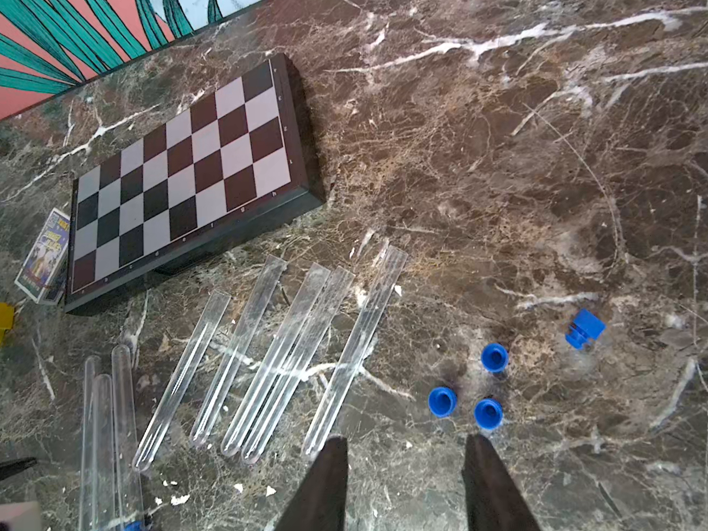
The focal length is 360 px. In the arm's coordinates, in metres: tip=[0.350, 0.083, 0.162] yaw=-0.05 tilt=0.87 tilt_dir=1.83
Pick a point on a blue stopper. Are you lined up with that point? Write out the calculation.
Blue stopper: at (443, 396)
Where the gripper would land if it went straight down: (483, 417)
Error right in the picture ≈ -0.023 m
Error up in the picture ≈ 0.011 m
Picture right, in the arm's axes = (cos(yaw), sin(yaw)) = (cos(-0.05), sin(-0.05)) = (0.999, -0.050)
Picture up, in the arm's axes = (-sin(yaw), cos(yaw)) = (0.050, 0.999)
Move = error right * picture right + error up * picture up = -0.023 * (0.999, -0.050) + 0.011 * (0.050, 0.999) = (-0.022, 0.012) m
Target = tip + move = (0.350, 0.083) + (-0.022, 0.012) = (0.328, 0.095) m
Distance to move = sqrt((-0.022)^2 + 0.012^2) = 0.025 m
Lined up (within 0.02 m)? 0.025 >= 0.02, so no
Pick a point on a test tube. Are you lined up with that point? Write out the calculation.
Test tube: at (215, 308)
Where the gripper would land if it went straight down: (483, 417)
Error right in the picture ≈ -0.229 m
Error up in the picture ≈ 0.077 m
Picture right, in the arm's axes = (cos(yaw), sin(yaw)) = (cos(-0.05), sin(-0.05)) = (0.999, -0.050)
Picture up, in the arm's axes = (-sin(yaw), cos(yaw)) = (0.050, 0.999)
Move = error right * picture right + error up * picture up = -0.229 * (0.999, -0.050) + 0.077 * (0.050, 0.999) = (-0.225, 0.088) m
Target = tip + move = (0.350, 0.083) + (-0.225, 0.088) = (0.125, 0.171) m
Distance to move = sqrt((-0.225)^2 + 0.088^2) = 0.242 m
Lined up (within 0.02 m)? 0.242 >= 0.02, so no
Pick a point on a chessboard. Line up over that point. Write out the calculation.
Chessboard: at (218, 177)
Where the gripper would land if it went straight down: (483, 417)
Error right in the picture ≈ -0.214 m
Error up in the picture ≈ 0.179 m
Picture right, in the arm's axes = (cos(yaw), sin(yaw)) = (cos(-0.05), sin(-0.05)) = (0.999, -0.050)
Picture up, in the arm's axes = (-sin(yaw), cos(yaw)) = (0.050, 0.999)
Move = error right * picture right + error up * picture up = -0.214 * (0.999, -0.050) + 0.179 * (0.050, 0.999) = (-0.205, 0.190) m
Target = tip + move = (0.350, 0.083) + (-0.205, 0.190) = (0.145, 0.273) m
Distance to move = sqrt((-0.205)^2 + 0.190^2) = 0.280 m
Lined up to begin with (within 0.02 m)? 0.280 >= 0.02, so no
